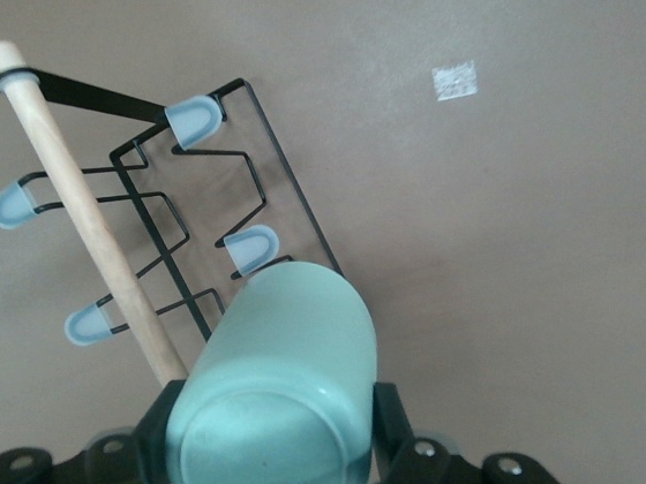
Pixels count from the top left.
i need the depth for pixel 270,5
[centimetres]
33.9 centimetres
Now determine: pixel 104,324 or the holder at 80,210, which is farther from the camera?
pixel 104,324
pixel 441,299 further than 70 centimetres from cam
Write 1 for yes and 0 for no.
0
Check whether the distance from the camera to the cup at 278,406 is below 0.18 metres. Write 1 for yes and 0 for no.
1
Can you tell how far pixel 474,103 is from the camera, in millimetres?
332 millimetres
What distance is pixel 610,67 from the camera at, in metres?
0.317 metres
